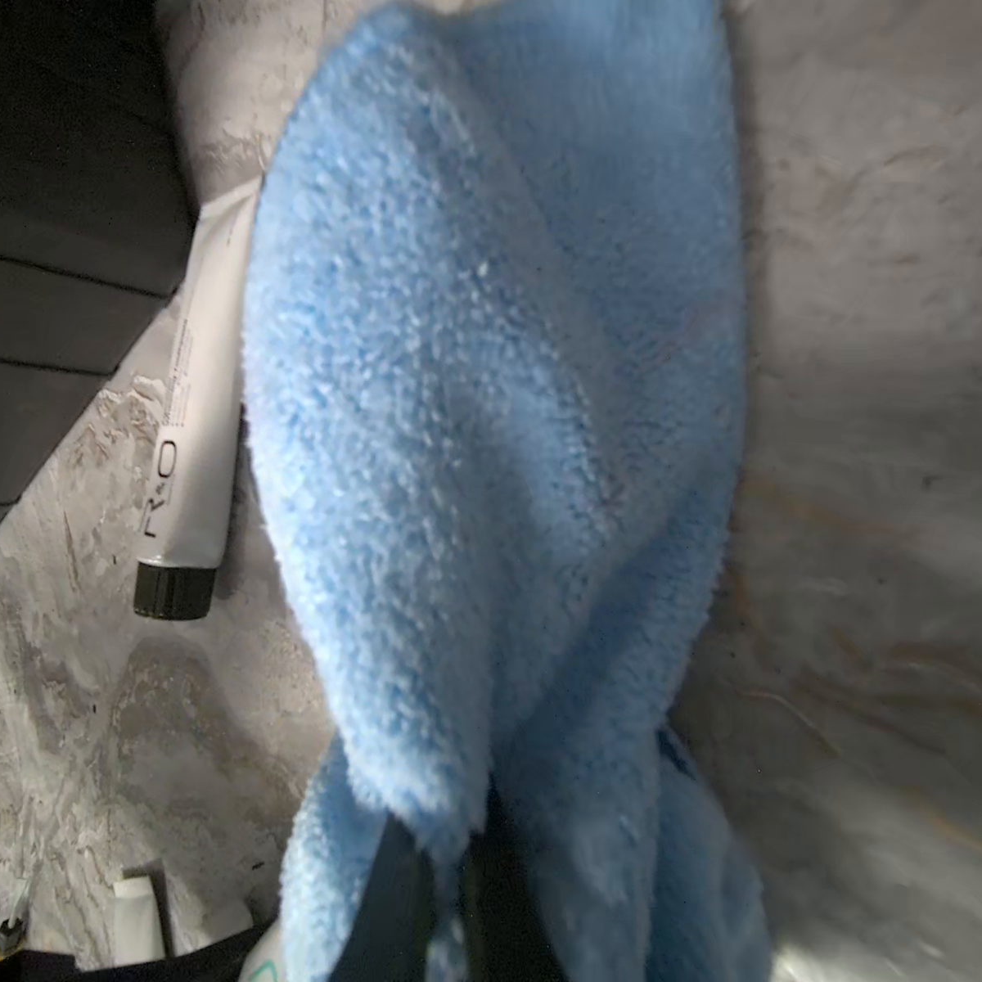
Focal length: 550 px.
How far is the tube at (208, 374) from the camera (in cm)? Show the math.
Physical size ≈ 15.8 cm
Edge pixels: (168, 618), (240, 186)
Apparent size = sqrt((240 - 168)^2 + (618 - 186)^2) = 438 px
Depth = focal length * physical size / apparent size = 550 * 15.8 / 438 = 19.8 cm
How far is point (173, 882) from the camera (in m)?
0.24
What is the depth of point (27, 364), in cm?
26.7
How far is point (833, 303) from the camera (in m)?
0.10
